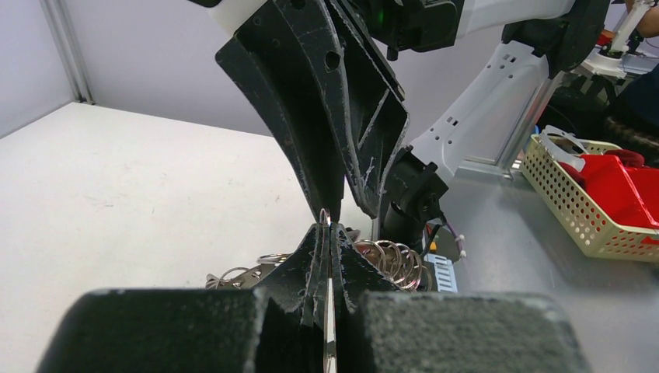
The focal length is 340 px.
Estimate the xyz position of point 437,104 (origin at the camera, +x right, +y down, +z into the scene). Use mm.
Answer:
(225, -184, 729)

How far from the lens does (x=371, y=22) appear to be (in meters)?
0.28

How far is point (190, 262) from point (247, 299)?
1.603ft

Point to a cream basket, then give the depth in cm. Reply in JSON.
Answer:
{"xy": [597, 195], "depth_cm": 60.3}

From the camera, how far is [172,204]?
21.85 inches

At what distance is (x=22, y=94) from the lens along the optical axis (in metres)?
0.65

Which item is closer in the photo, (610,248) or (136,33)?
(610,248)

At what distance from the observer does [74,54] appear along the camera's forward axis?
0.74 metres

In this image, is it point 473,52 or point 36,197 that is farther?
point 473,52

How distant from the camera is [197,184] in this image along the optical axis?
23.70 inches

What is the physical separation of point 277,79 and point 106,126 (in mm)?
691

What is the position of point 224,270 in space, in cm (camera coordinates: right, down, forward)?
(-15.3, 11.4, 47.0)

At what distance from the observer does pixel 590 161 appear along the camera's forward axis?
63.3cm

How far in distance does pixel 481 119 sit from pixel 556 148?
1.154 feet

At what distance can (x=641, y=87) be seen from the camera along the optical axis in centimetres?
151.9

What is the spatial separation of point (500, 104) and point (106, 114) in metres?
0.80

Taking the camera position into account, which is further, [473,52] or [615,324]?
[473,52]

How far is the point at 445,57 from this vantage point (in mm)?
670
